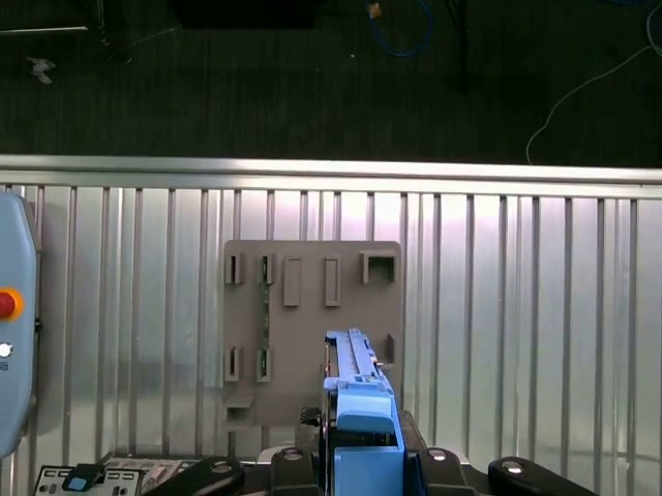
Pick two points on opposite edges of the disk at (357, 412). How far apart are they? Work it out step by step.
Physical size ≈ 2.4 cm
Edge pixels: (323, 415), (397, 410)
Apparent size = √((397 − 323)² + (415 − 410)²) = 74 px
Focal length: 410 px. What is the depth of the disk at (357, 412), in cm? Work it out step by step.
Depth = focal length × physical size ÷ apparent size = 410 × 2.4 ÷ 74 = 13.3 cm
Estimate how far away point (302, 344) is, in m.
0.475
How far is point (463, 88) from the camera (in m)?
1.306
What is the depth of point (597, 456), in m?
0.488
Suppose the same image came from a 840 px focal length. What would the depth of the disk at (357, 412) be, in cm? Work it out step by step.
Depth = focal length × physical size ÷ apparent size = 840 × 2.4 ÷ 74 = 27.2 cm
